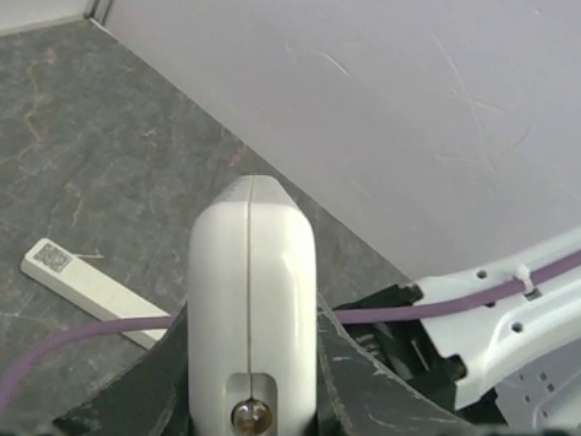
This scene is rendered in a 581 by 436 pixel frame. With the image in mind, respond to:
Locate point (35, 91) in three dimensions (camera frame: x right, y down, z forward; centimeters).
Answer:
(-31.5, -15.6, 75.8)

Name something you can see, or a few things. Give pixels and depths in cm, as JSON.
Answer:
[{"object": "white strip", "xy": [89, 286], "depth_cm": 57.4}, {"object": "small screw", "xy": [251, 416], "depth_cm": 8.2}]

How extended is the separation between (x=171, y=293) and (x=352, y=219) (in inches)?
13.79

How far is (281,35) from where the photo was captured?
874 millimetres

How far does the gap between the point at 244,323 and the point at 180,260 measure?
62.0 centimetres

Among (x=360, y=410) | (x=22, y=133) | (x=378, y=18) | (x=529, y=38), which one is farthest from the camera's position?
(x=378, y=18)

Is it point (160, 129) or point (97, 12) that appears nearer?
point (160, 129)

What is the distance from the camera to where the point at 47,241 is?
583 mm

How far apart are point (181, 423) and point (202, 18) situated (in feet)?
2.95

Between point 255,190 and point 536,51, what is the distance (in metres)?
0.75

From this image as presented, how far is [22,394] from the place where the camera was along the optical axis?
49.2cm

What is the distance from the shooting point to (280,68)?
895 mm

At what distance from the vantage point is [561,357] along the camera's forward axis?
19.31 inches

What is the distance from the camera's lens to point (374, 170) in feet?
2.94

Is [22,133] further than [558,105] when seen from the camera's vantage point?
No

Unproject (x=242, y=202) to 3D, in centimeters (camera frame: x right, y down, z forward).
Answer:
(-0.6, -0.2, 8.3)

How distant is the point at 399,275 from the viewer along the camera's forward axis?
0.89 metres

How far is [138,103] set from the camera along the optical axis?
0.85m
